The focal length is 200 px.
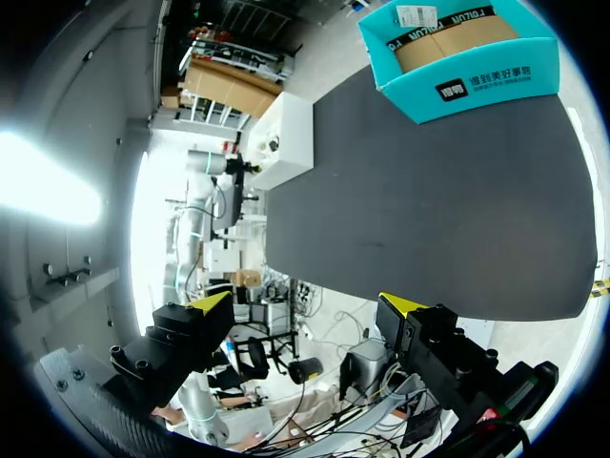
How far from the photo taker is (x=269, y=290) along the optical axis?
2382 millimetres

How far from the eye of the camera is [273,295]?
90.29 inches

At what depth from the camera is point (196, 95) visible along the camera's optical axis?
3039mm

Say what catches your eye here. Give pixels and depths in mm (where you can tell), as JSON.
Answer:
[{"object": "mat", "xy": [429, 191], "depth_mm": 358}, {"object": "teal box", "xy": [467, 67]}]

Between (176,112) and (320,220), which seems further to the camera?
(176,112)

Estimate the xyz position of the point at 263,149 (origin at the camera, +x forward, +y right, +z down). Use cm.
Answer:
(91.7, -20.8, -36.8)

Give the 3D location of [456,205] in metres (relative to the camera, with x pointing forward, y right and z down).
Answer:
(0.309, 0.287, -0.038)

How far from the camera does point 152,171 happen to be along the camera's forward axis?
3773 mm

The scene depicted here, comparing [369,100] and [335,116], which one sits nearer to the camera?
[369,100]

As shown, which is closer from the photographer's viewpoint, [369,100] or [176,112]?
[369,100]

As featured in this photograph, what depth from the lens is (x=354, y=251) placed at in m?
0.529

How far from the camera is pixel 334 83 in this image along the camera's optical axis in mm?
1865

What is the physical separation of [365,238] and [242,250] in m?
3.773

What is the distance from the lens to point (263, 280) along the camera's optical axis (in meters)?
2.837

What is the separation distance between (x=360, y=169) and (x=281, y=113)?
1.186ft

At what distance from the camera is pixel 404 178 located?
410 millimetres

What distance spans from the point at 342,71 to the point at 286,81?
5.364 ft

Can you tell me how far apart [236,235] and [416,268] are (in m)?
4.124
